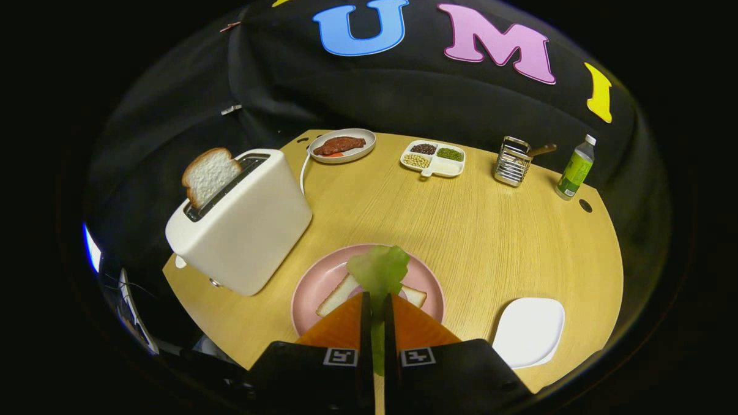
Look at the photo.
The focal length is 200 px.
Compute the depth of the table at pixel (x=472, y=233) in camera coordinates. Answer in inches. Answer in JSON. Answer: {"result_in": 12.5}
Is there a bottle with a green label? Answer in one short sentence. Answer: Yes, there is a bottle with a green label.
Checking: how far is the toaster at pixel (x=246, y=224) from my camera right now, in inches? Answer in JSON. Answer: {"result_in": 8.8}
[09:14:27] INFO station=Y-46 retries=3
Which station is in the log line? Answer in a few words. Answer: Station Y-46
Now determine: the surface at (x=524, y=198) or the grey dish at pixel (x=363, y=152), which is farther from the camera? Answer in JSON. Answer: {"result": "grey dish at pixel (x=363, y=152)"}
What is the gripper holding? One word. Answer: Lettuce
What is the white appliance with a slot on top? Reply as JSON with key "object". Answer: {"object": "toaster"}
